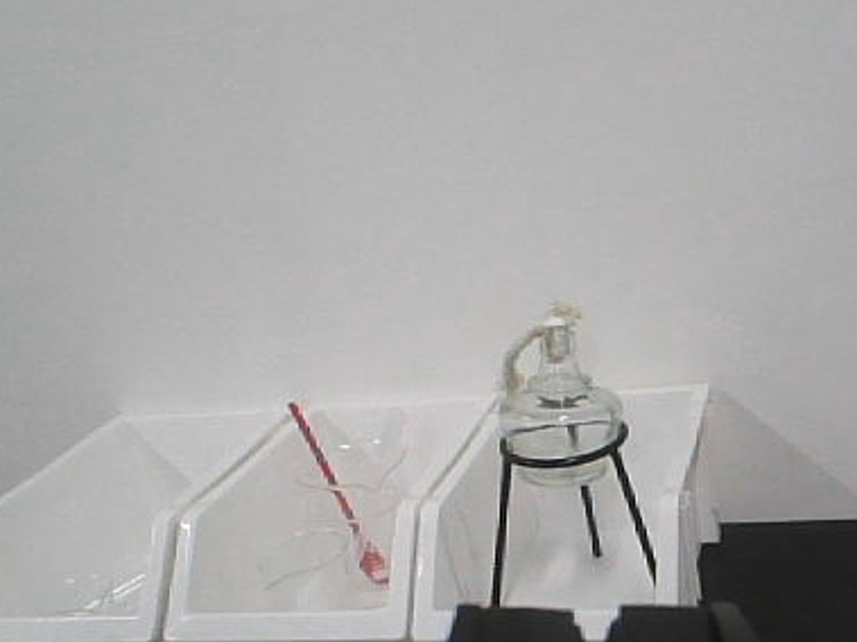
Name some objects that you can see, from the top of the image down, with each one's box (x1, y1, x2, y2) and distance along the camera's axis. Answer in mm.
glass alcohol lamp: [500, 303, 624, 486], 672 mm
red stick: [287, 402, 389, 585], 797 mm

